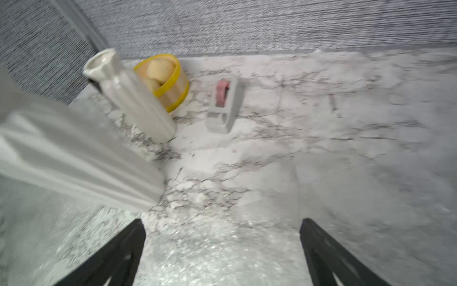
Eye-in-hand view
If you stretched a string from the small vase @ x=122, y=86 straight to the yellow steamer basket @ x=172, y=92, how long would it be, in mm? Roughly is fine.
150
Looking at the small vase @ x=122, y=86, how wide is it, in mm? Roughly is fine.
54
